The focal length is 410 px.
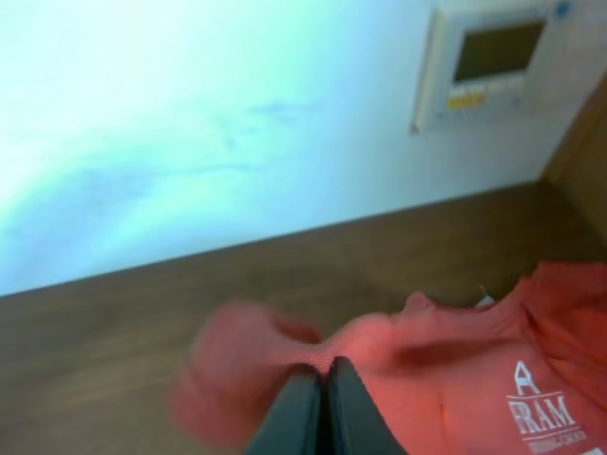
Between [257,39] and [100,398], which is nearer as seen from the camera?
[257,39]

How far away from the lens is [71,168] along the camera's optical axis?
1.222ft

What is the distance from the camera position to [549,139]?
19.45 inches

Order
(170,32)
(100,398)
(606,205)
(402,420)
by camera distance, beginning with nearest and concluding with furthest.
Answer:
(170,32), (402,420), (100,398), (606,205)

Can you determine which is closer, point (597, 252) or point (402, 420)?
point (402, 420)

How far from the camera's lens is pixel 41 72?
302mm

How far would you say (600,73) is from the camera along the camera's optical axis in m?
0.424

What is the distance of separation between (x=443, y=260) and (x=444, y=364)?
13.6 centimetres

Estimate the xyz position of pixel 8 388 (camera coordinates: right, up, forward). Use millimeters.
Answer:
(-296, -162, 423)

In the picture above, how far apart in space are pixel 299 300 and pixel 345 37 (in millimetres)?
275

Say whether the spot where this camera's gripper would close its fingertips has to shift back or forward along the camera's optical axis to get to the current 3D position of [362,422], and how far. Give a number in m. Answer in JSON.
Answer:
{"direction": "back", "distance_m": 0.033}

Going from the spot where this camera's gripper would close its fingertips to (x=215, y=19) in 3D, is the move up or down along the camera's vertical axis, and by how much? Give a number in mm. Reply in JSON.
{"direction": "up", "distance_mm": 185}

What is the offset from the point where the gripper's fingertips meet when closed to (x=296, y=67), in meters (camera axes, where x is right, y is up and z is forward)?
(-0.010, 0.168, 0.248)

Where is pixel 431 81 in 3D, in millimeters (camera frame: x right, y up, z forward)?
(120, 136, 375)

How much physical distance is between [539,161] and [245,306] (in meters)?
0.420

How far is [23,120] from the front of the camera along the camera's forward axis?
328 mm

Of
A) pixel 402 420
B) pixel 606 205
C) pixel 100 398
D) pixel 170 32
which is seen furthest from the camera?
pixel 606 205

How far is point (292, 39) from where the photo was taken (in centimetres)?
32.3

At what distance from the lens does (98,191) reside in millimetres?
400

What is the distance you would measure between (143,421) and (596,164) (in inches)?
22.72

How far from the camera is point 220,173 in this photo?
418 mm

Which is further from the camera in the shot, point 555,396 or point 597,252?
point 597,252

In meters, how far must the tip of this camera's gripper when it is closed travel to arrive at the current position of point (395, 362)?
0.328

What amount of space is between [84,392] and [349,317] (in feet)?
0.914

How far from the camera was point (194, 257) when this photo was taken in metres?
0.506

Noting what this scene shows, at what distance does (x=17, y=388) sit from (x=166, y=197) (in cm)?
24.2

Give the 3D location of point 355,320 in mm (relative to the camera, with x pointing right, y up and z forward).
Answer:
(57, -100, 440)
